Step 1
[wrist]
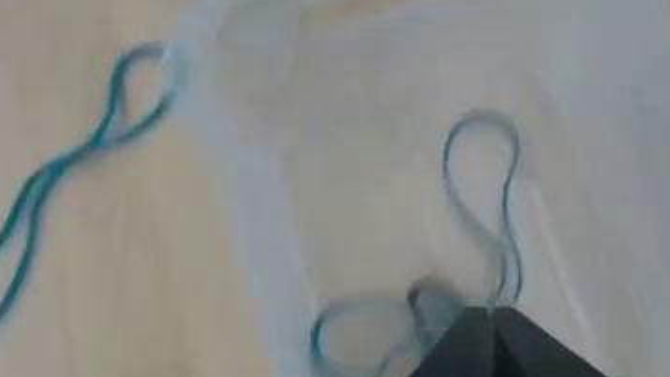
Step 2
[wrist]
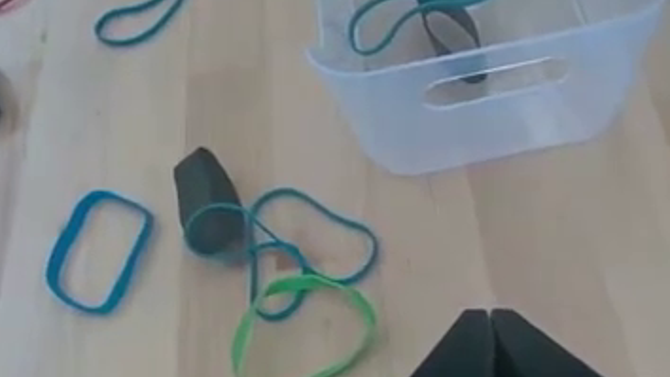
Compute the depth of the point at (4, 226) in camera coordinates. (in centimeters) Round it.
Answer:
33 cm or so.
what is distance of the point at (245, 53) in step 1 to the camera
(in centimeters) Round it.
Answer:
About 27 cm from the camera.
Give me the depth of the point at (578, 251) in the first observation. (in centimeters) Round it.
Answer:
Roughly 22 cm from the viewpoint.
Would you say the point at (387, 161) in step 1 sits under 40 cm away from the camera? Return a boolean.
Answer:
True
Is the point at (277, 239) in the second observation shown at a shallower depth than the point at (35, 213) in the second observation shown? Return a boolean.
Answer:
True
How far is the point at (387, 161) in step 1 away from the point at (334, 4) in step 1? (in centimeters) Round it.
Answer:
Looks like 7 cm.
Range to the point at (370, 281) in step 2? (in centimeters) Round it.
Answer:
Approximately 27 cm.
